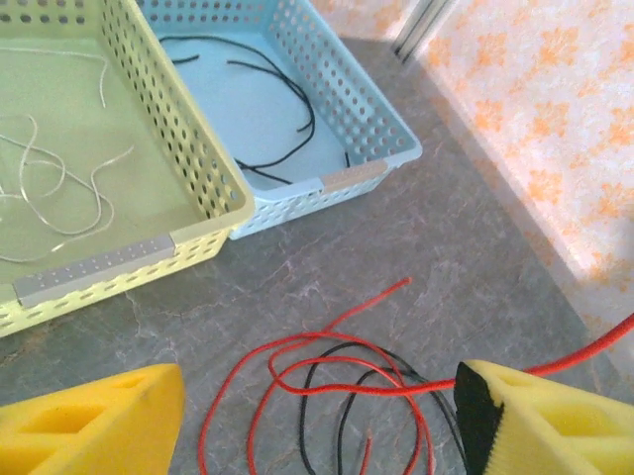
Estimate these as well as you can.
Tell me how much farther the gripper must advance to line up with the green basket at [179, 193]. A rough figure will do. 0.25 m
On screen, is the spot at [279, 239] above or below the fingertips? above
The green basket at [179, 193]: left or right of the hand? left
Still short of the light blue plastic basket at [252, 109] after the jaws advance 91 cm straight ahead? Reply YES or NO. NO
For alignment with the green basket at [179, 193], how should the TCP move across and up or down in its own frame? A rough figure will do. left by 0.12 m / down by 0.04 m
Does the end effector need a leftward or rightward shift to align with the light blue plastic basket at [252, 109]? left
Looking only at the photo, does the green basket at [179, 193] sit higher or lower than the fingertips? higher
